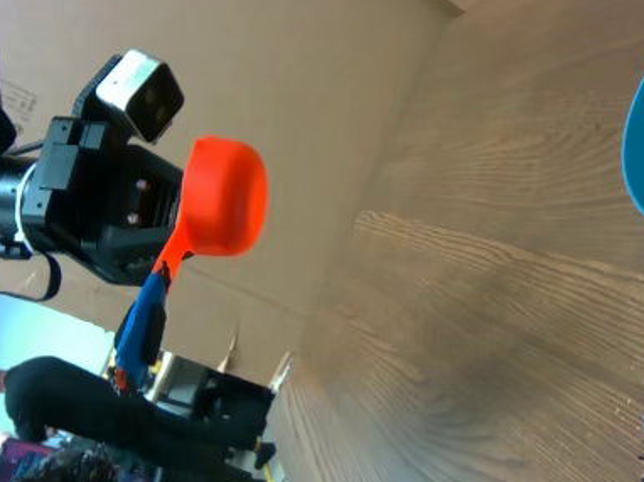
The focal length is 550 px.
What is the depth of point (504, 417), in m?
0.451
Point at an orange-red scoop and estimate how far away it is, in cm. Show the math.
Pixel: (225, 181)
Endpoints: (181, 202), (262, 227)
Size in pixels = √((262 − 181)² + (227 − 202)²) = 85 px
Physical size ≈ 4.4 cm
Depth = focal length × physical size ÷ size in pixels = 550 × 4.4 ÷ 85 = 28.5 cm
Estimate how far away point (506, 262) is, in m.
0.534
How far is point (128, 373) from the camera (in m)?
0.208
